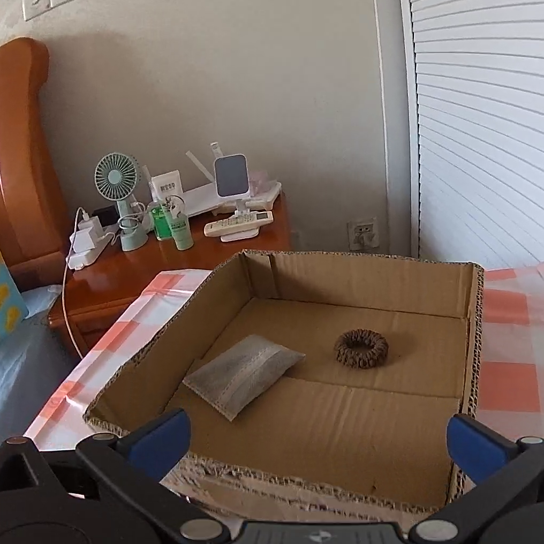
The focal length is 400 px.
To put a marker next to the brown scrunchie on the side nearest the grey sachet at pixel (243, 375), should it go on the left or right of the brown scrunchie in the photo? -> left
Of the two upright gridlines in a rule-of-thirds overlay, which one, left or right, is closer to the brown scrunchie? -> right
